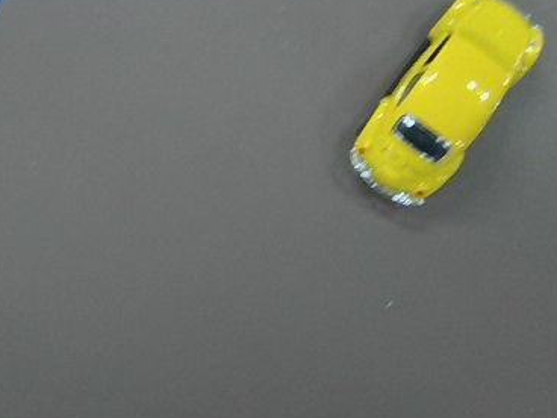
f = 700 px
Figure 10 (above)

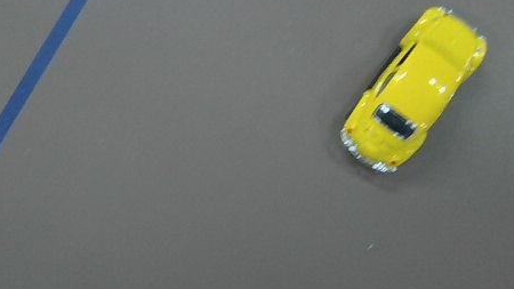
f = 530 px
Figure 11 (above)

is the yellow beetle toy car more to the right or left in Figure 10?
Right
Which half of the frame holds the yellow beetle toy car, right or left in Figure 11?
Right
